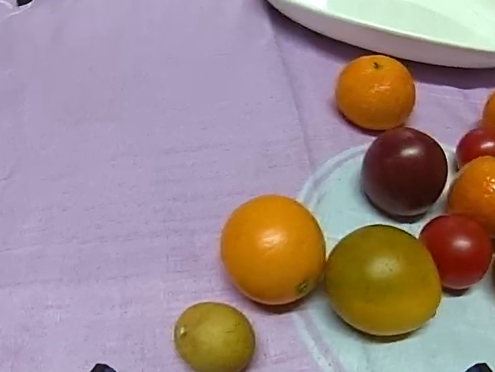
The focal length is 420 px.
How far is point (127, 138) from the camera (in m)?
0.201
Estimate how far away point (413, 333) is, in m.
0.150
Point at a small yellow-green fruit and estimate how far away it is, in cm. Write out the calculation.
Location: (215, 340)
Opposite edges: (176, 321), (252, 359)
Apparent span = √((252 - 176)² + (359 - 321)²) = 85 px
Physical span ≈ 2.7 cm
Depth = focal length · physical span / apparent span = 420 · 2.7 / 85 = 13.3 cm
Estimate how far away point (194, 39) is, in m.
0.264
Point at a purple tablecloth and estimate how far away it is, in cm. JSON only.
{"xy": [19, 157], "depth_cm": 19.0}
